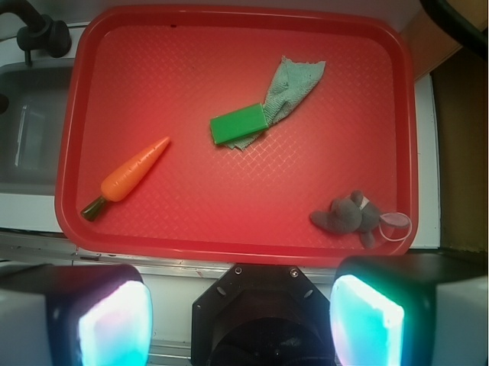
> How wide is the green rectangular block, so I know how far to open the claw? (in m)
about 0.032 meters
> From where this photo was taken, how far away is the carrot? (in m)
about 0.285 meters
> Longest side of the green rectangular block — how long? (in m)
about 0.063 meters
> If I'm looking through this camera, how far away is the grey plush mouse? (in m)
about 0.272 meters
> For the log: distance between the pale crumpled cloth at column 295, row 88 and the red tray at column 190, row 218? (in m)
about 0.199 meters
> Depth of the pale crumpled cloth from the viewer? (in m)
about 0.298 meters
